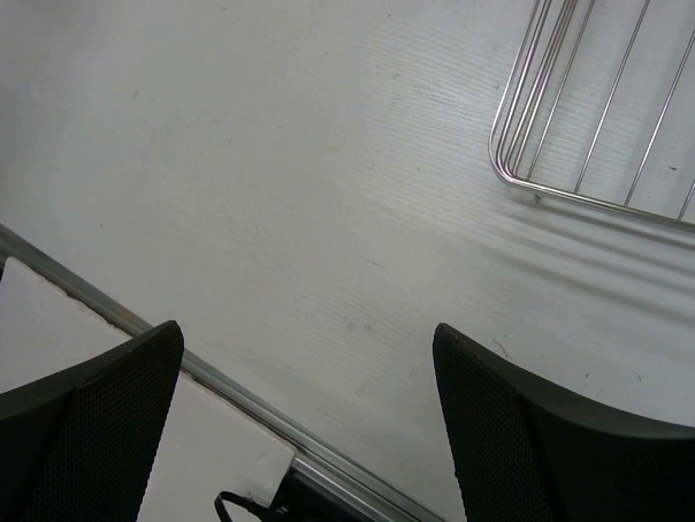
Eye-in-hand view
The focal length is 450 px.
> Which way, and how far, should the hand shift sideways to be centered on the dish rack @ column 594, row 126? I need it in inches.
That's 7.4 inches right.
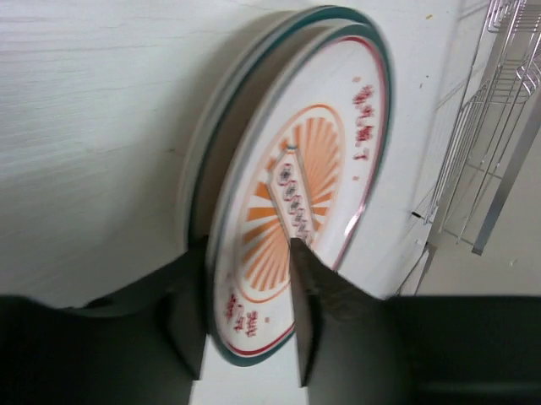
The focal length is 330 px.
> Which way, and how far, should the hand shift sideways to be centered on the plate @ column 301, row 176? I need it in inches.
That's 0.9 inches right.
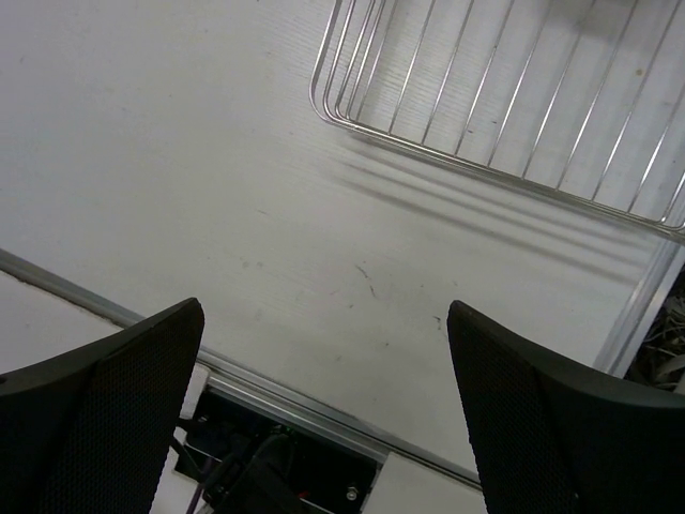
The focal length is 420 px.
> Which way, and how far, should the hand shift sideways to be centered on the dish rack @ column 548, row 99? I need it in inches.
That's 7.3 inches right.
